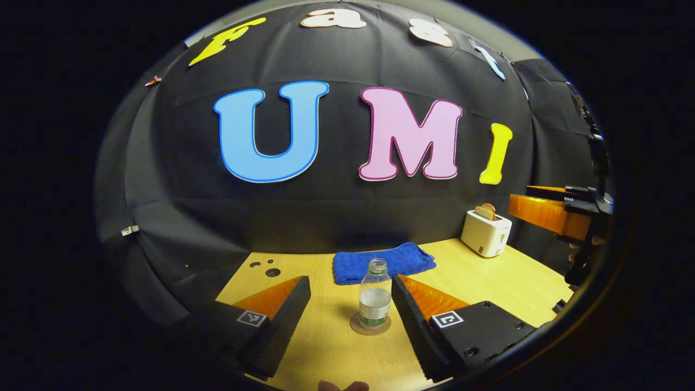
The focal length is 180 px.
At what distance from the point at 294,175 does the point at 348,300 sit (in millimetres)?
409

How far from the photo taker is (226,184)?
43.8cm

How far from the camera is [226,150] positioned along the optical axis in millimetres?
388

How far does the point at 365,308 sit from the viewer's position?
0.835 ft

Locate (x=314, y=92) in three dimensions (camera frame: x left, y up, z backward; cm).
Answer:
(9.9, 31.7, -37.6)

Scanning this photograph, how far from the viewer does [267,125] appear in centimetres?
39.1

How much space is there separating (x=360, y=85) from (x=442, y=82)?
0.965 feet

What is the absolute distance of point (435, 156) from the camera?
0.496m

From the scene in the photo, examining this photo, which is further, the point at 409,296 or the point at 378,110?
the point at 378,110

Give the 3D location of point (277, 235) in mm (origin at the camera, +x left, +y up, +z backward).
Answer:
(253, -140, -549)

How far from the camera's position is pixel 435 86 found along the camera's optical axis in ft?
1.322

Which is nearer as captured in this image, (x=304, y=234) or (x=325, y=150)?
(x=325, y=150)

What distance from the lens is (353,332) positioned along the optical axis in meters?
0.285

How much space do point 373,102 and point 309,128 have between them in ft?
0.620

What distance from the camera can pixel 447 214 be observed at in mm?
625

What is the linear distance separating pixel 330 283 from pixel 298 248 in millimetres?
195

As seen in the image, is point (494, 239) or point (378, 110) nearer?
point (378, 110)

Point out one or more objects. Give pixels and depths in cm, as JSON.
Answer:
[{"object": "coaster", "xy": [370, 327], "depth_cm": 28.1}, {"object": "bottle", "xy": [374, 296], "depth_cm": 24.4}, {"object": "toaster", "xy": [485, 233], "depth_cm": 53.7}, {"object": "blue towel", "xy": [407, 259], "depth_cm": 56.3}]
